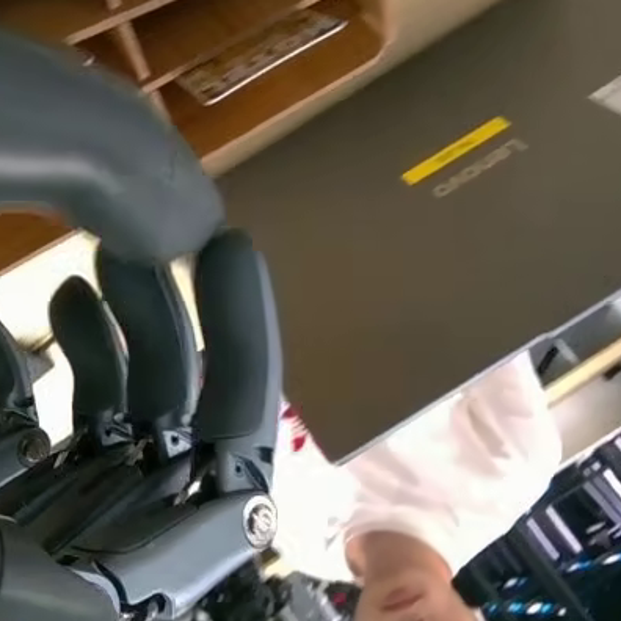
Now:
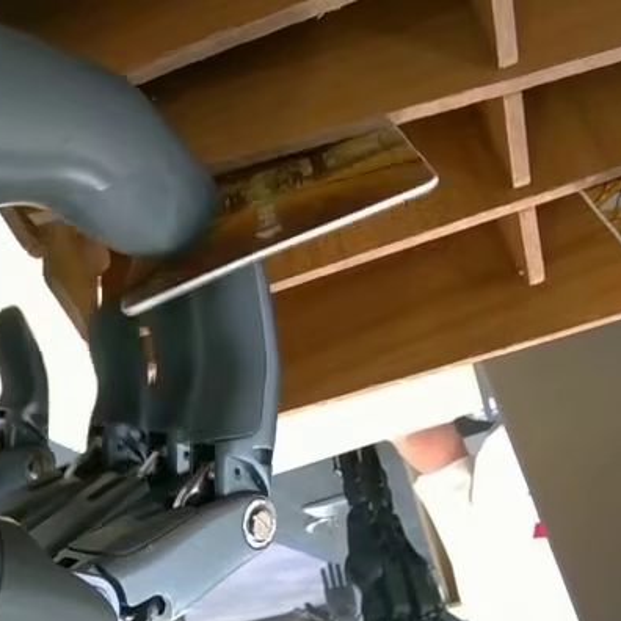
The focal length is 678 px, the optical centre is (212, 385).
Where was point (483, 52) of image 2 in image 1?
[101, 2]
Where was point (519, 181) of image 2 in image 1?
[143, 74]
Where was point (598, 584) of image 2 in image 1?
[290, 371]
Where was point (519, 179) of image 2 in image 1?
[143, 73]
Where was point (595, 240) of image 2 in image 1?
[199, 113]
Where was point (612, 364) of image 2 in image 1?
[274, 241]
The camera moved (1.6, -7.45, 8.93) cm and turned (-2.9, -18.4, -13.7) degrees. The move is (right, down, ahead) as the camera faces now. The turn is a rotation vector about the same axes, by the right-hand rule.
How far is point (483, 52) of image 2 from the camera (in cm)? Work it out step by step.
Match in image 1: (101, 2)
Lens distortion: small
Without the rotation = (101, 2) rotated by (2.9, 18.4, 13.7) degrees = (423, -43)
Disparity in y = -43 − 52 = -95 px
Pixels from centre = -43 − 385 = -428 px
Depth = (focal length × move down − pixels from centre × move ahead) / disparity = (678 × (-7.45) − (-428) × 8.93) / (-95) = (-5051.1 − (-3822.04)) / (-95) = -1229.06 / (-95) = 12.9 cm
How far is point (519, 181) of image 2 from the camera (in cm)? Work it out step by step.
Match in image 1: (143, 74)
Lens distortion: small
Without the rotation = (143, 74) rotated by (2.9, 18.4, 13.7) degrees = (449, 38)
Disparity in y = 38 − 181 = -143 px
Pixels from centre = 38 − 385 = -347 px
Depth = (focal length × move down − pixels from centre × move ahead) / disparity = (678 × (-7.45) − (-347) × 8.93) / (-143) = (-5051.1 − (-3098.71)) / (-143) = -1952.39 / (-143) = 13.7 cm
